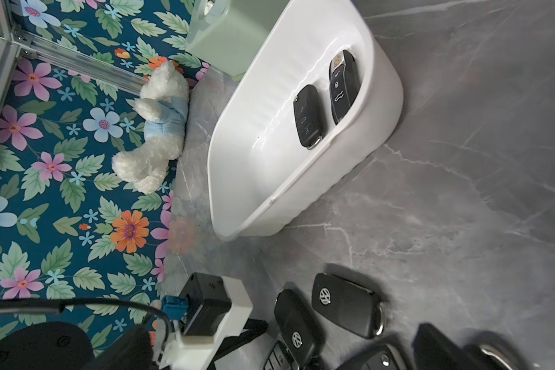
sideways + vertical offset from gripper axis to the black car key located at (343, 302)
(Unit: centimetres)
5.5 right; 8.6 down

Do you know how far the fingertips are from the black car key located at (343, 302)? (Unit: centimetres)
13.7

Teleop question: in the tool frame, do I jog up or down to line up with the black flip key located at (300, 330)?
down

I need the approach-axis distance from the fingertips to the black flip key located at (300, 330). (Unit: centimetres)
10.1

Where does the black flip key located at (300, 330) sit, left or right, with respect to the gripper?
right

